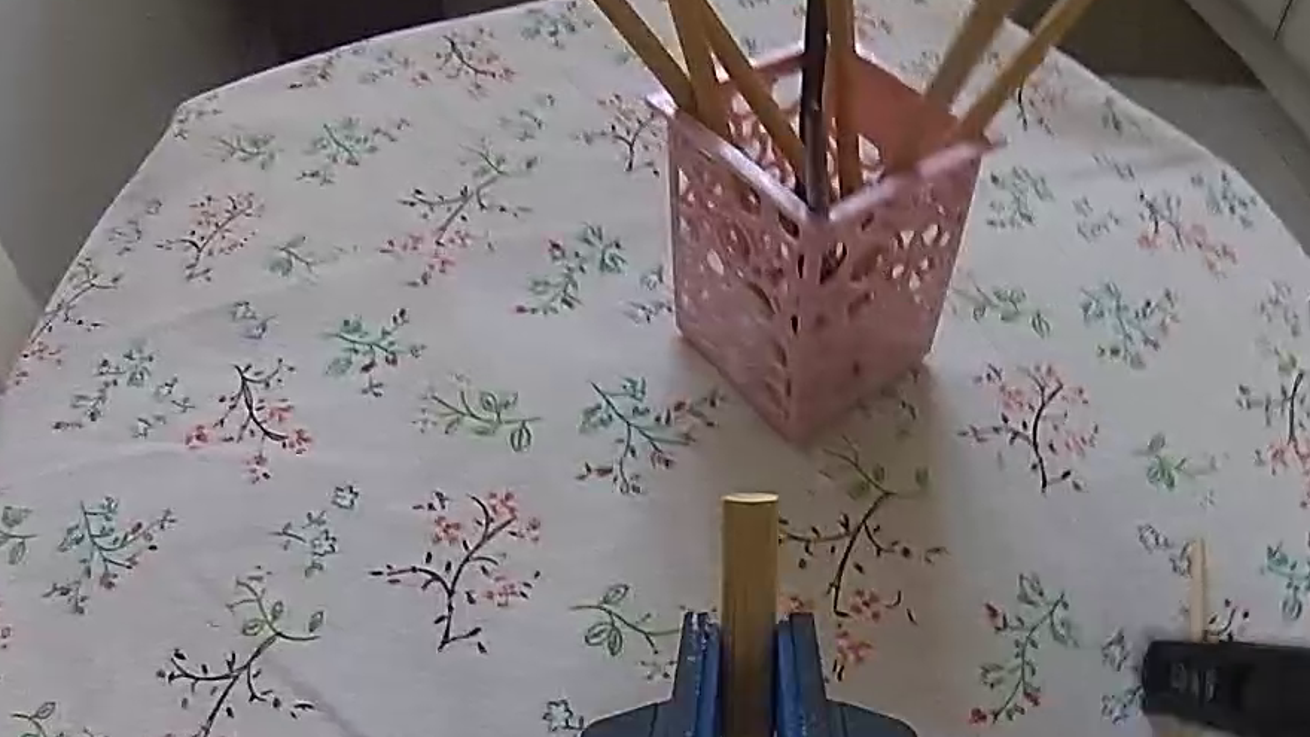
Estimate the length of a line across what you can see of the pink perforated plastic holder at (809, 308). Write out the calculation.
True size ~ 9.6 cm
Edges: (673, 269), (961, 236)
Apparent size = sqrt((961 - 673)**2 + (269 - 236)**2) = 290 px
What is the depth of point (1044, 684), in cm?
26.3
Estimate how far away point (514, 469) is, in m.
0.296
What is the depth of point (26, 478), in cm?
27.4
